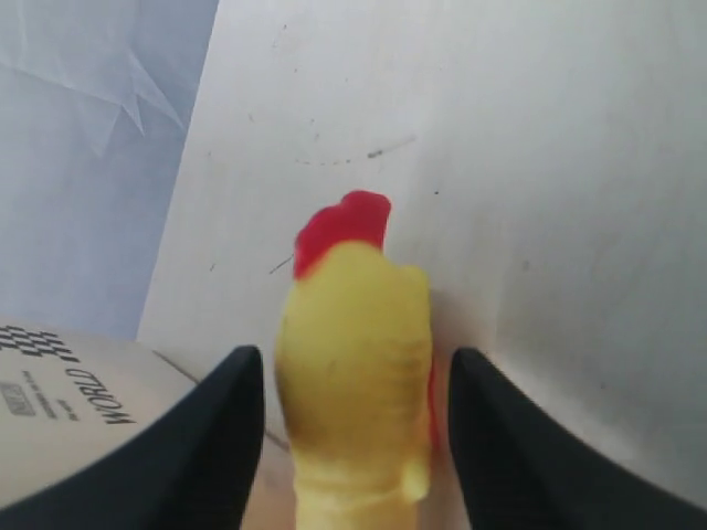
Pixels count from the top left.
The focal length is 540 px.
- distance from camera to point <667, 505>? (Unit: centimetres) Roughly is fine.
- Maybe 6 centimetres.
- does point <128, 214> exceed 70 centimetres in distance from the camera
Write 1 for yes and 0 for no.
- 0
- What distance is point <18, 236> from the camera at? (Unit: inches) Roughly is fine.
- About 15 inches.
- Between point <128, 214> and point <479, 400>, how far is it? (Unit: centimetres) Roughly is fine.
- That's roughly 40 centimetres.
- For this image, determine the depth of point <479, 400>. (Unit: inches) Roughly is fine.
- Maybe 4 inches.
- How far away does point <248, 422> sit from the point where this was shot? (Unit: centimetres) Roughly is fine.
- Point <248, 422> sits about 10 centimetres away.
